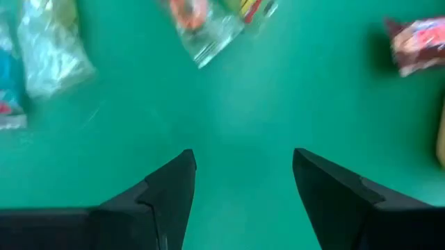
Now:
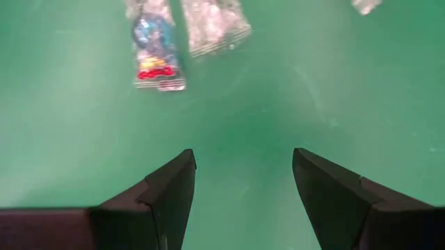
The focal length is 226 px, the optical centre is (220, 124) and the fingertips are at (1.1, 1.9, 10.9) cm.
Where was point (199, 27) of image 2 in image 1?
[39, 64]
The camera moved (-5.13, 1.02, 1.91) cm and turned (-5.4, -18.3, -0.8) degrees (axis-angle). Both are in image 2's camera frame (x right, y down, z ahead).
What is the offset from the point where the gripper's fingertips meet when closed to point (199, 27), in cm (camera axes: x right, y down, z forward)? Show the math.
In image 1: (39, 64)
Lens distortion: small
With the camera's turn undone = (39, 64) rotated by (5.4, 18.3, 0.8) degrees = (134, 51)
Shift in x = 134 - 199 = -65 px
Pixels from centre = 134 - 220 = -86 px
Depth = (focal length * move right - pixels from centre * move ahead) / shift = (226 * (-5.13) - (-86) * 1.91) / (-65) = (-1159.38 - (-164.26)) / (-65) = -995.12 / (-65) = 15.3 cm
Right of the camera = (x - centre x) * depth / focal length = (199 - 220) * 15.3 / 226 = -1.4 cm
Down from the camera = (y - centre y) * depth / focal length = (27 - 124) * 15.3 / 226 = -6.6 cm
Offset = (right, down, depth) - fingertips = (-1.4, -6.6, 15.3) - (1.1, 1.9, 10.9) = (-2.5, -8.5, 4.4) cm
Is that point where the fingertips would close? no
